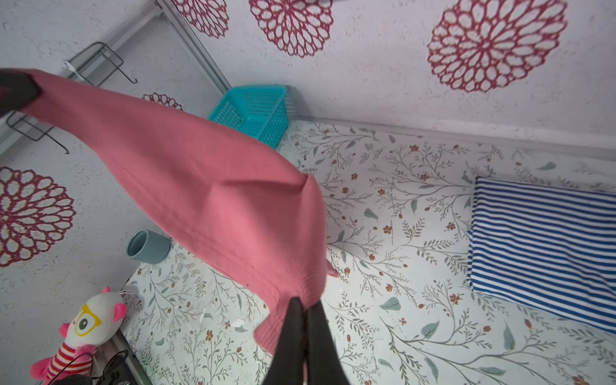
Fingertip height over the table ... 34 cm.
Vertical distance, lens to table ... 44 cm.
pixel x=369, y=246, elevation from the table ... 0 cm.
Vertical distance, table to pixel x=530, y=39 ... 17 cm.
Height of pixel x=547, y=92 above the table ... 8 cm.
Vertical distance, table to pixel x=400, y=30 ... 20 cm.
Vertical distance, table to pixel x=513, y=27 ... 18 cm.
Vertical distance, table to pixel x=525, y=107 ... 5 cm.
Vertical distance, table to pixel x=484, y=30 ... 19 cm.
